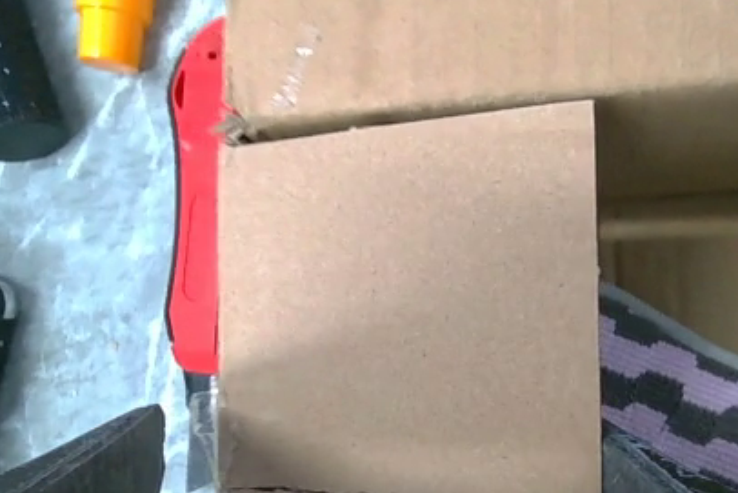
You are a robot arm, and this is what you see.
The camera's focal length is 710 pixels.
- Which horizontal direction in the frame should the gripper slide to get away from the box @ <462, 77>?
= left
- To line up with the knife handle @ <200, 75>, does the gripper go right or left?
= left
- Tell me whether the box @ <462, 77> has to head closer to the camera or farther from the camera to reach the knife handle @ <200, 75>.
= farther
